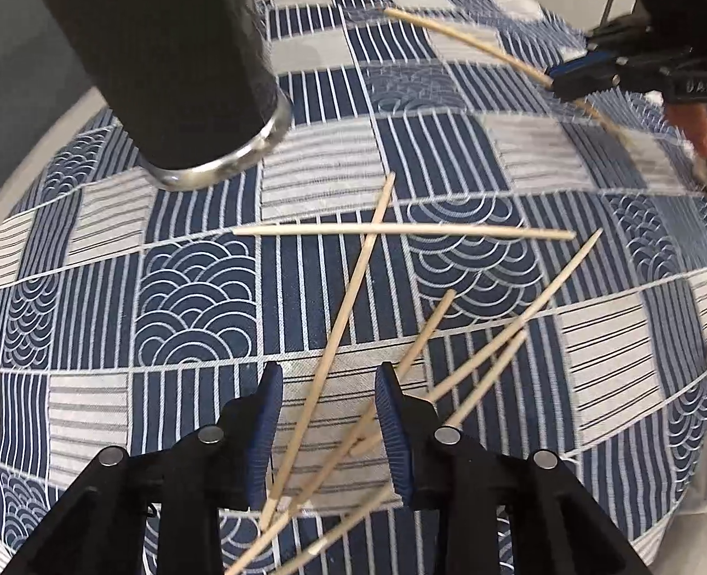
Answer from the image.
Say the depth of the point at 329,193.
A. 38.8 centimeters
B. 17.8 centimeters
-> B
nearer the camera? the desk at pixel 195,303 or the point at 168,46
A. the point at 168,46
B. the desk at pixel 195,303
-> A
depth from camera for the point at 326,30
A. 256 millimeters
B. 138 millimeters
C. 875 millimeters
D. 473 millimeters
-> A
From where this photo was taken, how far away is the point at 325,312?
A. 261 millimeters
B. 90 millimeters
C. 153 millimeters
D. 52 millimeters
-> C
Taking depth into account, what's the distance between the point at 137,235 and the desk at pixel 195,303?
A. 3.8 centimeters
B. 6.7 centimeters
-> B
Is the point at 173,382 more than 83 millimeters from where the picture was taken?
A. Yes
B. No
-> A
